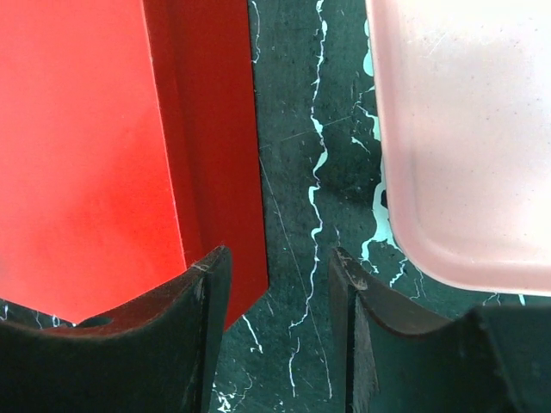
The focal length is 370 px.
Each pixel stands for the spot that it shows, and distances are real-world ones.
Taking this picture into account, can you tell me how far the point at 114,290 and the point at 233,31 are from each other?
14.4 cm

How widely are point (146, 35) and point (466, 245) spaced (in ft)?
0.51

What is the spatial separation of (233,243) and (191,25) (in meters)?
0.10

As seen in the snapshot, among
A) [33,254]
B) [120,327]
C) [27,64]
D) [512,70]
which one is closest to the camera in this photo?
[120,327]

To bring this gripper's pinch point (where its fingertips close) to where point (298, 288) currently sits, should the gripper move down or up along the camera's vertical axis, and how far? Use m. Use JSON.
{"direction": "down", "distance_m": 0.031}

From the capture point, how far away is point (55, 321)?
1.362 ft

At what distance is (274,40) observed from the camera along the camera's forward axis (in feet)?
0.60

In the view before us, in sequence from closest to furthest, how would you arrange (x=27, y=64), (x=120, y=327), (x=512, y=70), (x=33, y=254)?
(x=120, y=327) → (x=512, y=70) → (x=27, y=64) → (x=33, y=254)

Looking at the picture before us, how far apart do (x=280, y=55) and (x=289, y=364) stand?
0.19m

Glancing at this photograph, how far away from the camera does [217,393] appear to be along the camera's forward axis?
1.005ft

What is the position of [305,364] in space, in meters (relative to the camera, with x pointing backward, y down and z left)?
(-0.244, 0.104, -0.020)

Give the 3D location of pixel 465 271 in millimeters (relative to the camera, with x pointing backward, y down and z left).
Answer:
(-165, 30, -87)

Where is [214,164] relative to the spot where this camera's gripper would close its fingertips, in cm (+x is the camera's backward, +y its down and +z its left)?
(-2.5, -3.8, 2.9)

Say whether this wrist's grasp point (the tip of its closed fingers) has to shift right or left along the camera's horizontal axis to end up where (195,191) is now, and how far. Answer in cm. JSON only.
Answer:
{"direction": "left", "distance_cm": 3.5}

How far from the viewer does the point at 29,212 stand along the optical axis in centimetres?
21.6

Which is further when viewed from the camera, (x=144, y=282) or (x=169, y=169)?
(x=144, y=282)

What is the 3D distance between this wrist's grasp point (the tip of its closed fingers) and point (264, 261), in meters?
0.08

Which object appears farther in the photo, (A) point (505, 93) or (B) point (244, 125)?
(B) point (244, 125)

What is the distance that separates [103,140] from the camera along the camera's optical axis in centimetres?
16.6

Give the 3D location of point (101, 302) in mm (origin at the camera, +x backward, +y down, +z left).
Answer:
(-210, 53, 96)

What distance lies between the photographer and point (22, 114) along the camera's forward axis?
0.625ft

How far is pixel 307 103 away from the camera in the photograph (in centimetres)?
18.4

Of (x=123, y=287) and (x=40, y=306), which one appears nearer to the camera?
(x=123, y=287)

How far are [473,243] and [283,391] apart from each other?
175 millimetres

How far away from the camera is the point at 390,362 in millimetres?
52

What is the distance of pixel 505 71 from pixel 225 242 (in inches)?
5.57

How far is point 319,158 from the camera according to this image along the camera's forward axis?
190 mm
